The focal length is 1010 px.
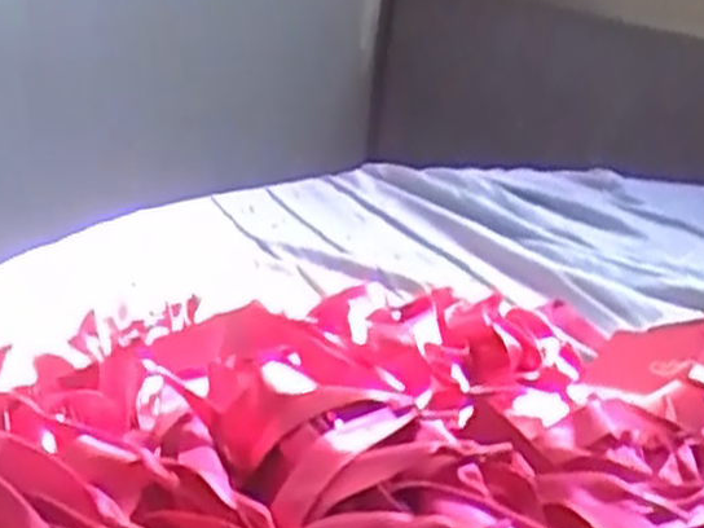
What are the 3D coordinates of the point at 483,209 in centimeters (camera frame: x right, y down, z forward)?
(15.3, -6.4, 117.1)

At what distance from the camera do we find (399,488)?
13.98 inches

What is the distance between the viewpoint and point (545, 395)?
0.618m

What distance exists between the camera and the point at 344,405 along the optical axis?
0.407 metres

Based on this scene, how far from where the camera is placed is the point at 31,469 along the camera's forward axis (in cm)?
32.7

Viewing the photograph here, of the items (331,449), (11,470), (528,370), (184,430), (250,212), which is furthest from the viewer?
(250,212)

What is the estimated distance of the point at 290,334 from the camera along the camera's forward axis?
524mm

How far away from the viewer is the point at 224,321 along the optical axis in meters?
0.533

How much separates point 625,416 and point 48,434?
26.0 cm

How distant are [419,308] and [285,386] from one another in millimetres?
222

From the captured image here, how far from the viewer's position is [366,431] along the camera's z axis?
0.388m

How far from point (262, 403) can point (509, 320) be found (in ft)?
0.937

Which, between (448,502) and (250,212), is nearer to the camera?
(448,502)

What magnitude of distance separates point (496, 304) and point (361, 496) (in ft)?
1.034

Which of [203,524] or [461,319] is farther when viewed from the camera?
[461,319]

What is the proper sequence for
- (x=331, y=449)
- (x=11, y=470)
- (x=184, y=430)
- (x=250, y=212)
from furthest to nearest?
(x=250, y=212), (x=184, y=430), (x=331, y=449), (x=11, y=470)

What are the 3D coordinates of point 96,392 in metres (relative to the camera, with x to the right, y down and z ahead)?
(-0.102, 0.052, 0.407)

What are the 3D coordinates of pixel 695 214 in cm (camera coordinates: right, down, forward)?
(42.0, -6.1, 122.1)

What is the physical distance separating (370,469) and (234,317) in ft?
0.605

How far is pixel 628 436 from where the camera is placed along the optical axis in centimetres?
49.1

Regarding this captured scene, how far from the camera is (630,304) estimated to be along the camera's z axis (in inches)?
34.31

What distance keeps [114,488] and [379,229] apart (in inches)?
28.01

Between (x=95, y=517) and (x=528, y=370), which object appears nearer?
(x=95, y=517)
